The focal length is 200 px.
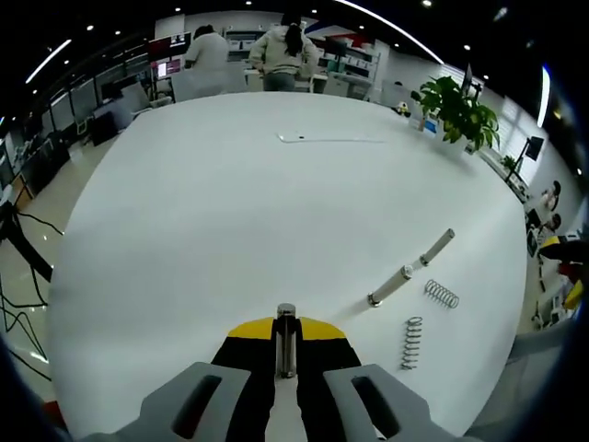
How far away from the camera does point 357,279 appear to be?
0.598 feet

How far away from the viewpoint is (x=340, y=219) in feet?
0.77

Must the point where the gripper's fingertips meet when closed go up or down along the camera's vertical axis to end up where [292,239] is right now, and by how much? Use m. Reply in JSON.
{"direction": "up", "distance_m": 0.047}

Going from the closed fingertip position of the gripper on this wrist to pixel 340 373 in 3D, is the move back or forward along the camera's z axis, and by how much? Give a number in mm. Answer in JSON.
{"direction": "back", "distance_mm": 62}

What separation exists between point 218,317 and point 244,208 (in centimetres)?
13.0

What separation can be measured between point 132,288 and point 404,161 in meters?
0.55

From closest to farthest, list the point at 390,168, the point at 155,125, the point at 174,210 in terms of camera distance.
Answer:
the point at 174,210
the point at 390,168
the point at 155,125

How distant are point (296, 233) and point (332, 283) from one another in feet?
0.22

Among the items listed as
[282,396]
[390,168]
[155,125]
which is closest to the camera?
[282,396]

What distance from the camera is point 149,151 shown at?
1.044 ft

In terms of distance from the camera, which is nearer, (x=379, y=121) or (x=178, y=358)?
(x=178, y=358)

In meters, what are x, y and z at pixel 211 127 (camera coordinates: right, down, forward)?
(-0.191, -0.248, 0.400)

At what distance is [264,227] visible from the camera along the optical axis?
8.38 inches

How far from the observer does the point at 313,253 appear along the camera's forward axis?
198mm

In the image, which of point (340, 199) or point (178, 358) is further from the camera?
point (340, 199)

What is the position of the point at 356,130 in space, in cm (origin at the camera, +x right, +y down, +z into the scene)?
(19.1, -28.2, 48.1)

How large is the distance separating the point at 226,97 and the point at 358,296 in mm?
859

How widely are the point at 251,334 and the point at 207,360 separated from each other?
7.8 centimetres

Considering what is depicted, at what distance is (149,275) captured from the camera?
0.16 meters

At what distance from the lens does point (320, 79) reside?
7.611ft

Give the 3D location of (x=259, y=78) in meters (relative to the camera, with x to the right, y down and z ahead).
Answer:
(-0.400, -2.032, 2.030)

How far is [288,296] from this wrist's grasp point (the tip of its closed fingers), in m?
0.05

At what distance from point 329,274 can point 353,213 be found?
10.1 cm

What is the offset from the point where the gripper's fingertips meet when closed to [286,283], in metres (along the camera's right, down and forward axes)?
(-0.006, -0.009, 0.058)

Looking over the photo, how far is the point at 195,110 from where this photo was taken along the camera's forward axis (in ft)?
1.71

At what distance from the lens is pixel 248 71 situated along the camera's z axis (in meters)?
2.14

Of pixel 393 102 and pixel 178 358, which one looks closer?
pixel 178 358
